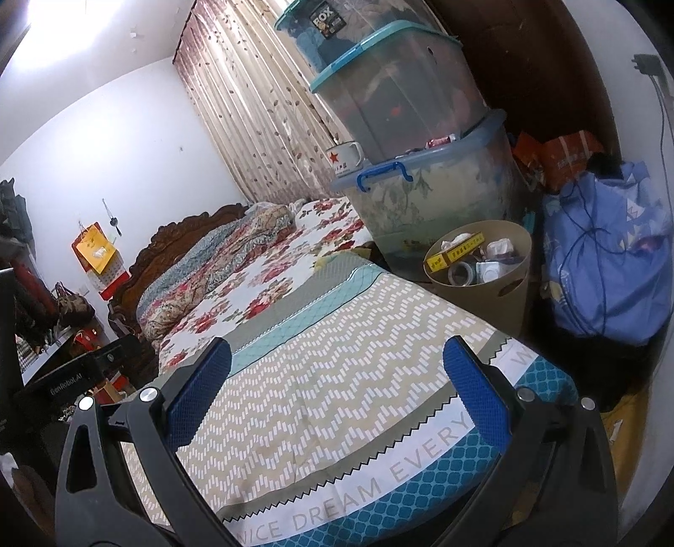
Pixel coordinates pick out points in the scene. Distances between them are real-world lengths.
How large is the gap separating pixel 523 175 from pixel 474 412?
1125 mm

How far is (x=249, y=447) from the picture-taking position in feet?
0.862

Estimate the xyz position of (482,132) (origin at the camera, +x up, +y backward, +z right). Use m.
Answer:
(0.296, -0.435, 0.310)

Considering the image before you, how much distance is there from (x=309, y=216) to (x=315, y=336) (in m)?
1.312

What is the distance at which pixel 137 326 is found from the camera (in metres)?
1.765

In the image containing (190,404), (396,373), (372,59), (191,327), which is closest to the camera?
(190,404)

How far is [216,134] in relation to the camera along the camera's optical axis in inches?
83.78

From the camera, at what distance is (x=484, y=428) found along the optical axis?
0.067m

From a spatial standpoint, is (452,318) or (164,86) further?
(164,86)

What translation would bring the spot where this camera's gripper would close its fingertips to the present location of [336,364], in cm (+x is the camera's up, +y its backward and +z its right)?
(-9.2, -21.4, -0.2)

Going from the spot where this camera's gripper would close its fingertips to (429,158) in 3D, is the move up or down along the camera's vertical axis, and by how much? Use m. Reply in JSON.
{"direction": "up", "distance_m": 0.266}

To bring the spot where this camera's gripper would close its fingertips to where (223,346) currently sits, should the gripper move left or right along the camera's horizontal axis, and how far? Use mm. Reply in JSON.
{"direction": "left", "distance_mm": 50}

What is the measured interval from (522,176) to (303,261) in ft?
3.099

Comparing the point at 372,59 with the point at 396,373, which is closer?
the point at 396,373

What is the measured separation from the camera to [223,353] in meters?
0.101

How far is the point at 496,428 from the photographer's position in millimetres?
61

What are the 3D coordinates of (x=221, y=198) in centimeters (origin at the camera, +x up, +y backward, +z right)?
(73.4, -239.7, -117.2)

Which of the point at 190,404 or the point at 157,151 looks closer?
the point at 190,404

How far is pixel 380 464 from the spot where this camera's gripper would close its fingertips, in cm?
16.0

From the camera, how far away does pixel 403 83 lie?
0.461m

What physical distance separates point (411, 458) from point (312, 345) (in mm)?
256

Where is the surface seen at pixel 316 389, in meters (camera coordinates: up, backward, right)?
(-0.155, -0.314, -0.027)

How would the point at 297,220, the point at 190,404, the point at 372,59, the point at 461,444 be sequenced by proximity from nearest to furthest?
the point at 190,404 → the point at 461,444 → the point at 372,59 → the point at 297,220

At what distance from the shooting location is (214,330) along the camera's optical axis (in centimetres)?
90.5

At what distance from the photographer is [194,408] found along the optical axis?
0.245 feet

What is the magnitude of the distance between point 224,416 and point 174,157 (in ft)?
8.538

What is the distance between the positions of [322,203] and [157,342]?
138.1 centimetres
